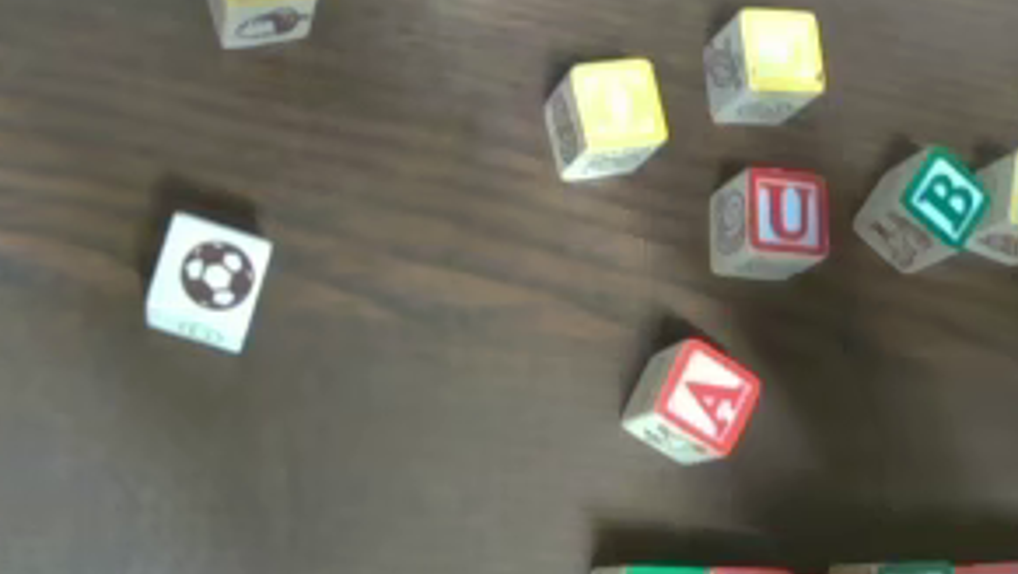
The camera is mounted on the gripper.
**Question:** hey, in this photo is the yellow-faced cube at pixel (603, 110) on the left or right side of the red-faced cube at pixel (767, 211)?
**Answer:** left

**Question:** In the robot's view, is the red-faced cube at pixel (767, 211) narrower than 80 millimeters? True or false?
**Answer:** True.

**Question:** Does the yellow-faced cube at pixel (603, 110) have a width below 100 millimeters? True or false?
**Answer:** True.

